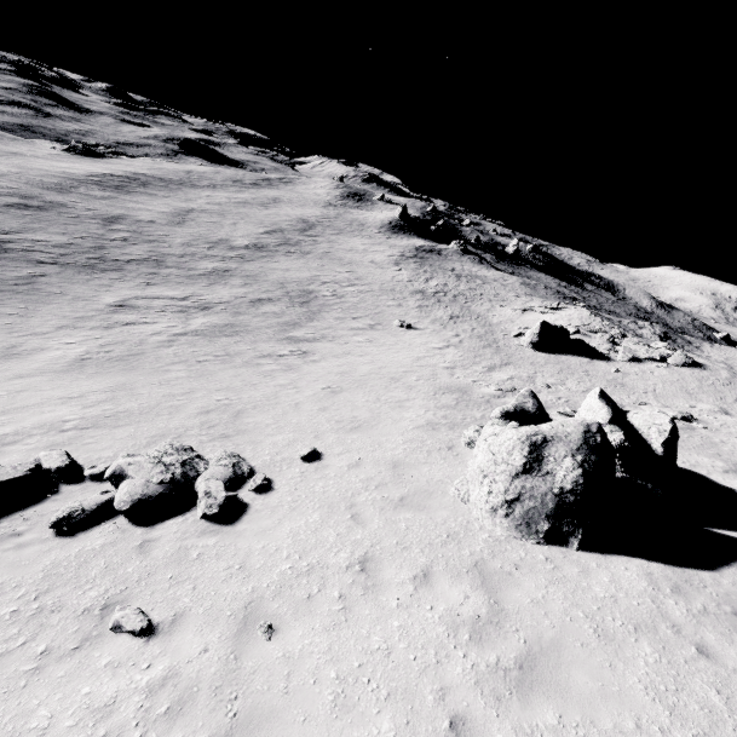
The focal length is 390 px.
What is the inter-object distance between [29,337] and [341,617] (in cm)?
2114

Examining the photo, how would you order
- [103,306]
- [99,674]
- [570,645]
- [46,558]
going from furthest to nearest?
[103,306] > [46,558] > [570,645] > [99,674]

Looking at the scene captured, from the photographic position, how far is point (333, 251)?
5360 centimetres

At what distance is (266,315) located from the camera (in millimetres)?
29989

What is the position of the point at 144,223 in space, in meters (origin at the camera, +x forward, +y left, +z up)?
(46.14, 26.90, 17.51)

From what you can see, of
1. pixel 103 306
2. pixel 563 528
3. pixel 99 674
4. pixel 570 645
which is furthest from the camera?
pixel 103 306

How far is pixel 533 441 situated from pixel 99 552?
9.15 meters

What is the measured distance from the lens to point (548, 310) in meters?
37.4

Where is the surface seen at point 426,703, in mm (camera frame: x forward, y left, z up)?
(5043, -746, -4288)

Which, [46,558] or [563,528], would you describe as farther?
[563,528]

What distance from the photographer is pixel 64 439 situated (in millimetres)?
10978

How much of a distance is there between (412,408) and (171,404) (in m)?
9.01

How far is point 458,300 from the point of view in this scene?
4154 cm

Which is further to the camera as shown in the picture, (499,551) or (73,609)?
(499,551)

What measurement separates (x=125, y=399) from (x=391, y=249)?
5370 centimetres

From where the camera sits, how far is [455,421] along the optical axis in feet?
48.3

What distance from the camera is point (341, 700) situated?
5.03 m

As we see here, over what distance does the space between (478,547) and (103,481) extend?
878 cm

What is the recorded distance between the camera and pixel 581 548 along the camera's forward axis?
8128mm

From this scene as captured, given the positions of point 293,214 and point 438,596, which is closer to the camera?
point 438,596

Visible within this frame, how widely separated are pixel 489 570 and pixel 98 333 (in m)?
22.2

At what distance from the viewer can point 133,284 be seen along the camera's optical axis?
2903 centimetres

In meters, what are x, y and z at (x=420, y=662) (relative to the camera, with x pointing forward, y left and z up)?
(5.57, -0.74, -4.16)
